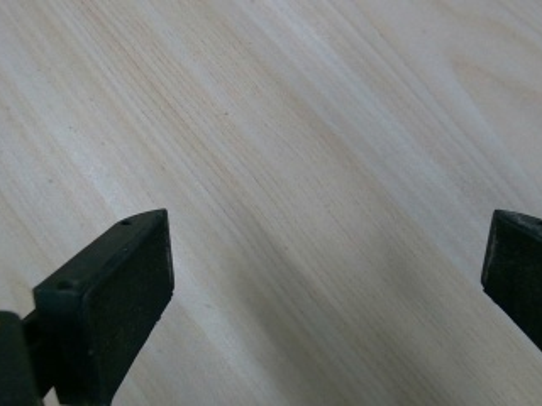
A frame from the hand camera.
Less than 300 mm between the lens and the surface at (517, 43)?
yes
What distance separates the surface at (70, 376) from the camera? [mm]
64 mm
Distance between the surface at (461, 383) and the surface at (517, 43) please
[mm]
125 mm
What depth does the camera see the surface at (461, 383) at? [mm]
118 mm
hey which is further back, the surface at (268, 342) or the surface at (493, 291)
the surface at (268, 342)
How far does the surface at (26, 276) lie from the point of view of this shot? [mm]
138 mm
